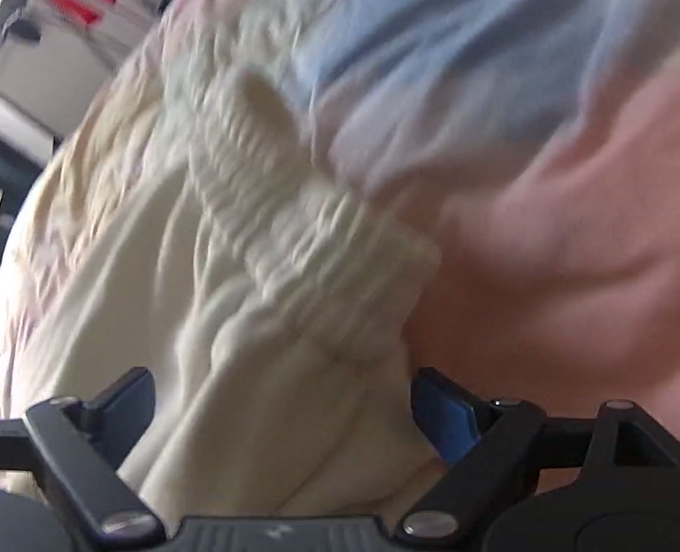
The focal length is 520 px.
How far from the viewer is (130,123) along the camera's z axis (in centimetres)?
51.1

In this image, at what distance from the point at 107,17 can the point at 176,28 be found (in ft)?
2.258

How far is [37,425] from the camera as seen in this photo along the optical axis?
0.079 meters

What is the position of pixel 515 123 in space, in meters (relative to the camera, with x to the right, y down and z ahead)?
(0.071, -0.060, 0.193)

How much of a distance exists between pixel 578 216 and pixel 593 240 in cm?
1.1

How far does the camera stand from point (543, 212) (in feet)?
0.570

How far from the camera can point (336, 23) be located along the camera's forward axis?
0.314 meters

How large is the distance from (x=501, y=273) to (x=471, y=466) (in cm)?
11.4

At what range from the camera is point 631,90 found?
16.2 centimetres

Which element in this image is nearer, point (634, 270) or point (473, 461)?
point (473, 461)

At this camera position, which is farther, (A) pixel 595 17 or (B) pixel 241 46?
(B) pixel 241 46

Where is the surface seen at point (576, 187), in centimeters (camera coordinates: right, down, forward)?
(8.4, -3.0, 16.7)

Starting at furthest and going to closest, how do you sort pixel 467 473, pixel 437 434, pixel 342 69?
pixel 342 69
pixel 437 434
pixel 467 473

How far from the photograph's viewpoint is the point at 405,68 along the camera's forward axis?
24.9cm

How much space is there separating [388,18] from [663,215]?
197mm

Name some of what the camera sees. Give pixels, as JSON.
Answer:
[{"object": "gathered elastic band", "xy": [308, 233]}]

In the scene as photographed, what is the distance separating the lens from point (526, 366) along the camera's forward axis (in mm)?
163

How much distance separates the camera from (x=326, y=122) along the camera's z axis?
0.277 m
